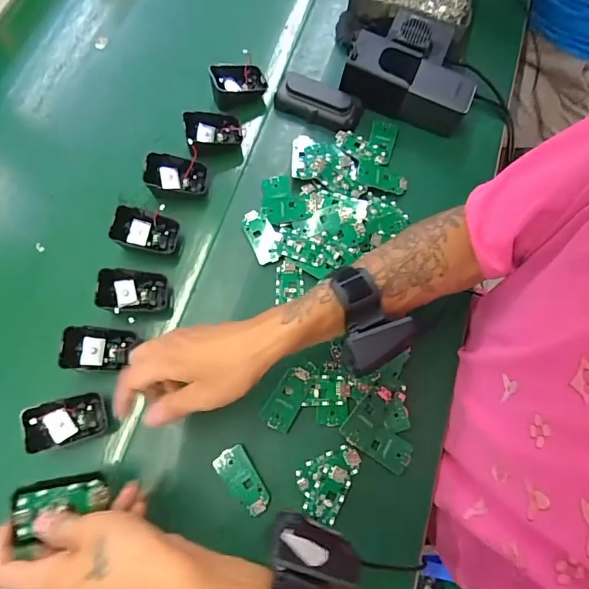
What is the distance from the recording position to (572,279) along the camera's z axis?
278 mm

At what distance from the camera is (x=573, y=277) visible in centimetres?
27.7

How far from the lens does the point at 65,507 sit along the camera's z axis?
0.345m

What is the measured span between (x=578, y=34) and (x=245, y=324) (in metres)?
0.713

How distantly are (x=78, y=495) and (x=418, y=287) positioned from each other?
1.107 ft

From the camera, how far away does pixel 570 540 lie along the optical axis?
0.241 m

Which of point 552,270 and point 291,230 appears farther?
point 291,230

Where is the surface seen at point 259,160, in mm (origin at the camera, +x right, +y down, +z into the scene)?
(-43, -163, 520)

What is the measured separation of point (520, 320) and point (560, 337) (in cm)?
5.6

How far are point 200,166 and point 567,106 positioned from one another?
0.643 m

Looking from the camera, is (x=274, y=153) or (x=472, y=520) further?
(x=274, y=153)

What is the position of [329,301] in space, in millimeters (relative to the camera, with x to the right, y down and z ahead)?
(29, 6, 357)

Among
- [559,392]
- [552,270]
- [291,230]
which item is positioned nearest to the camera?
[559,392]

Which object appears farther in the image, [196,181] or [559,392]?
[196,181]

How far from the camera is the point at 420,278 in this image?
0.376 metres

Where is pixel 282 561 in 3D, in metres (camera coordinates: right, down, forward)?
(-0.008, 0.186, 0.297)

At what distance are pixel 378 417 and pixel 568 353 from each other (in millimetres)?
204

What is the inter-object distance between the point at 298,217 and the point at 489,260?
210 mm

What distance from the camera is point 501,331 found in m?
0.356

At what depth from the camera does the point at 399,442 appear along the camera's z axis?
0.425 m

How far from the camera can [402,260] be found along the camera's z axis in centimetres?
37.4

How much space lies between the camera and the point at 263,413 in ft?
1.385

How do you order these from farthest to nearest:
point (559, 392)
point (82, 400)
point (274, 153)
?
1. point (274, 153)
2. point (82, 400)
3. point (559, 392)
